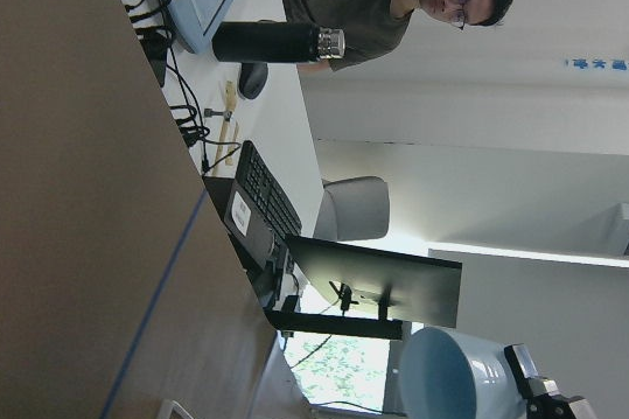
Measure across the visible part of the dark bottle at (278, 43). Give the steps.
Real span ≈ 6.7 cm
Edges: (278, 22), (278, 62)
Span in the image = 62 - 22 = 40 px
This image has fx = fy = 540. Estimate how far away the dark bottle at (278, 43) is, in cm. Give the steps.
Depth = focal length · real span / span in the image = 540 · 6.7 / 40 = 90.5 cm
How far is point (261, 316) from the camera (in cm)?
97.0
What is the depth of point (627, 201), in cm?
237.1
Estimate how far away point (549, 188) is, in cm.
239.1
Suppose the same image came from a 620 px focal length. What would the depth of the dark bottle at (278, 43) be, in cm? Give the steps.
Depth = focal length · real span / span in the image = 620 · 6.7 / 40 = 103.8 cm
